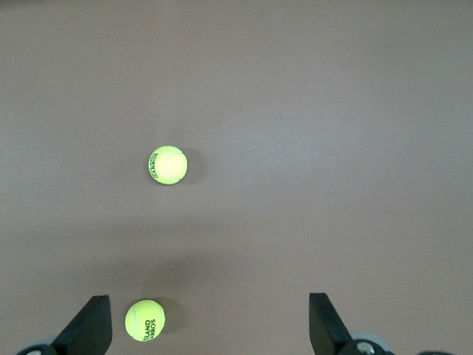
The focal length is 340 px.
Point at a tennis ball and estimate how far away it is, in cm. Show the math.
Location: (144, 321)
Edges: (125, 320), (164, 320)
Size in the image = 164 - 125 = 39 px
Physical size ≈ 6.5 cm
Distance from the camera = focal length · physical size / size in the image = 340 · 6.5 / 39 = 56.7 cm
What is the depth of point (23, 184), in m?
0.619
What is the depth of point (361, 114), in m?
0.628
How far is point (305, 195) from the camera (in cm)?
62.6
